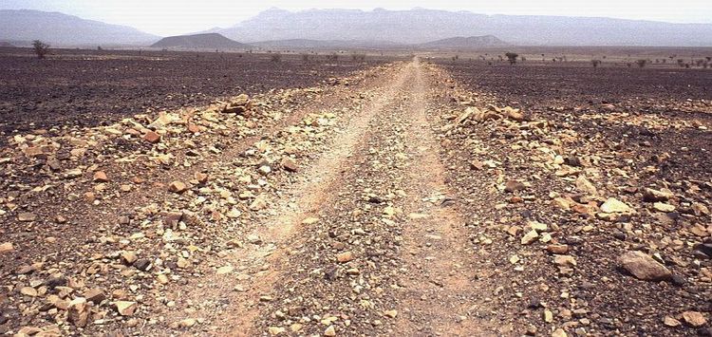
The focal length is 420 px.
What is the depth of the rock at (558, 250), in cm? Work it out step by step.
Opposite edges: (545, 249), (569, 249)
Physical size: about 32.0 cm
Apparent size = 569 - 545 = 24 px
Distance from the camera = focal length * physical size / apparent size = 420 * 32.0 / 24 = 560.0 cm
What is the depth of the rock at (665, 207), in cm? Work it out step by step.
Opposite edges: (652, 205), (675, 209)
Physical size: about 37.9 cm
Apparent size = sqrt((675 - 652)^2 + (209 - 205)^2) = 23 px
Distance from the camera = focal length * physical size / apparent size = 420 * 37.9 / 23 = 692.1 cm
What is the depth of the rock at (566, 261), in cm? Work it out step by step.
Opposite edges: (552, 261), (576, 262)
Physical size: about 32.0 cm
Apparent size = sqrt((576 - 552)^2 + (262 - 261)^2) = 24 px
Distance from the camera = focal length * physical size / apparent size = 420 * 32.0 / 24 = 560.0 cm
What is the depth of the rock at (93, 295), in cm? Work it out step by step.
Opposite edges: (84, 296), (106, 296)
Physical size: about 26.3 cm
Apparent size = 106 - 84 = 22 px
Distance from the camera = focal length * physical size / apparent size = 420 * 26.3 / 22 = 502.1 cm
